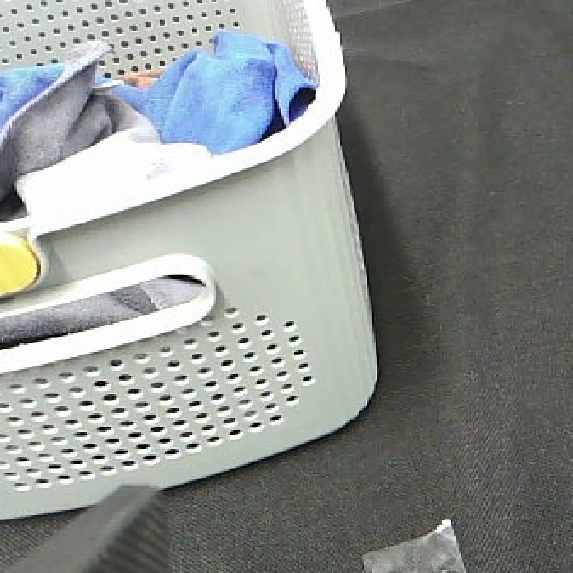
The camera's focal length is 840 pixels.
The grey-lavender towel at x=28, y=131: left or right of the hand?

I'd say left.

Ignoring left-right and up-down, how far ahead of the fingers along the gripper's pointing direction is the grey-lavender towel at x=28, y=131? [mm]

338 mm ahead.

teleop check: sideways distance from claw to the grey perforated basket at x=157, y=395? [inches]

I'd say 4.1 in to the left.

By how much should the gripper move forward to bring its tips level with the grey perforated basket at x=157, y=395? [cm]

About 23.1 cm, forward only.

